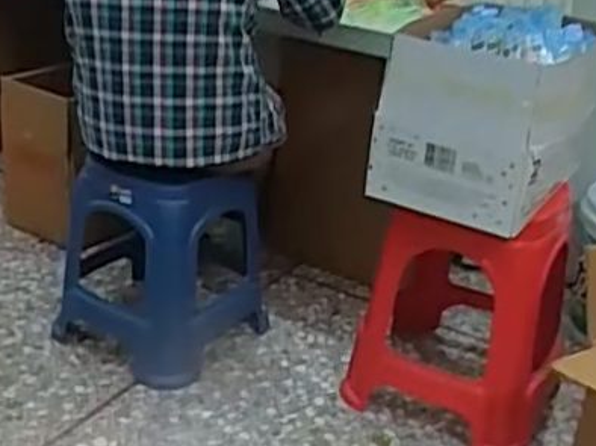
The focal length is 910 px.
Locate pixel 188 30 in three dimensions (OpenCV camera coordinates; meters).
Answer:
(-0.186, -0.326, 1.542)

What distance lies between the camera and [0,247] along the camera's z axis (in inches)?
89.02

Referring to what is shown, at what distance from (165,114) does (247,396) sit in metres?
0.59

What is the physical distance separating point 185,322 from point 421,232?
597 millimetres

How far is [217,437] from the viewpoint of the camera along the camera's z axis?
168.5 cm

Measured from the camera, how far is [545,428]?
5.882 ft

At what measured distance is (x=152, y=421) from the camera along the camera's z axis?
67.77 inches

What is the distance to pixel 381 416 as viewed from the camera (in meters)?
1.78

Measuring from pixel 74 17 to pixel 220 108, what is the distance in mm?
297

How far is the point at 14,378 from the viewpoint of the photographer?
5.849 feet

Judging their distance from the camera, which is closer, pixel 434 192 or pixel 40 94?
pixel 434 192

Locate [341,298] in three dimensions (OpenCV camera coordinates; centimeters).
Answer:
(10.1, 17.8, 213.7)

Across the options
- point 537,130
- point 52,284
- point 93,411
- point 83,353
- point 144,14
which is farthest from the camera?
point 52,284

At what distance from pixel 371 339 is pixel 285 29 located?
0.65m

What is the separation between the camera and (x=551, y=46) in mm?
1630

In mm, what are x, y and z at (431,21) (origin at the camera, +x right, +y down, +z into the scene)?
(247, -371, 1674)

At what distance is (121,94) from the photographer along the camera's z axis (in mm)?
1628

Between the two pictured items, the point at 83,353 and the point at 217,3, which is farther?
the point at 83,353

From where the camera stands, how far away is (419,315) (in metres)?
2.10

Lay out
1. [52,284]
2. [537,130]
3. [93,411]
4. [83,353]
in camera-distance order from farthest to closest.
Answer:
[52,284]
[83,353]
[93,411]
[537,130]

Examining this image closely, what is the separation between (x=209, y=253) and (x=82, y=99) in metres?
0.75

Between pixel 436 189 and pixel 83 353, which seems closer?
pixel 436 189

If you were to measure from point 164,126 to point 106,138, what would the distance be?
4.79 inches
